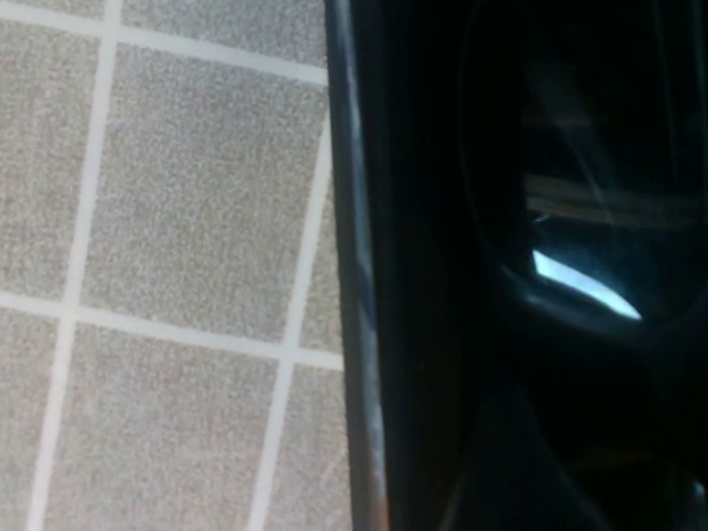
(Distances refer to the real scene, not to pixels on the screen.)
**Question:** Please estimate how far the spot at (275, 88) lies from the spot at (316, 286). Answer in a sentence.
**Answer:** The real-world distance between the spot at (275, 88) and the spot at (316, 286) is approximately 3.5 centimetres.

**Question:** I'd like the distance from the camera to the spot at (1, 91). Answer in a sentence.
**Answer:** Seen from the camera, the spot at (1, 91) lies at a depth of 13.1 centimetres.

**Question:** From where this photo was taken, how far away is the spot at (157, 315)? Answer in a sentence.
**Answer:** From the lens, the spot at (157, 315) is about 13.7 centimetres away.

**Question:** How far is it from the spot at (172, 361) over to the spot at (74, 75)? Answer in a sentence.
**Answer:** The estimated distance from the spot at (74, 75) to the spot at (172, 361) is 5.2 centimetres.

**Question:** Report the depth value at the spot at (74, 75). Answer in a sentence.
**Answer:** The spot at (74, 75) is at a depth of 13.2 centimetres.

